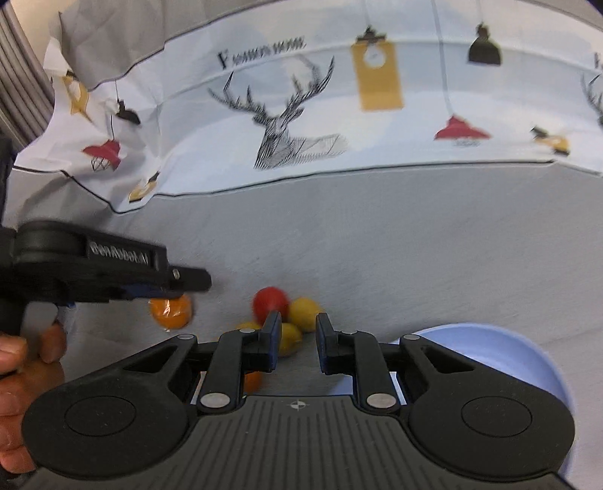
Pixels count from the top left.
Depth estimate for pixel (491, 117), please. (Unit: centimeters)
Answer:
It's 29.2 cm away.
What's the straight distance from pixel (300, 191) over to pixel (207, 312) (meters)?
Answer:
0.160 m
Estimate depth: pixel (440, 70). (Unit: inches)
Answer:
Pixel (440, 70) sits about 11.6 in away.
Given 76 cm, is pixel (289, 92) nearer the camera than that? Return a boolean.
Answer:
True
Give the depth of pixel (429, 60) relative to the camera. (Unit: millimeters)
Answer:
Somewhere near 290 mm.
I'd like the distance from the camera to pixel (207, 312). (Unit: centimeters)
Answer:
25.0 cm.
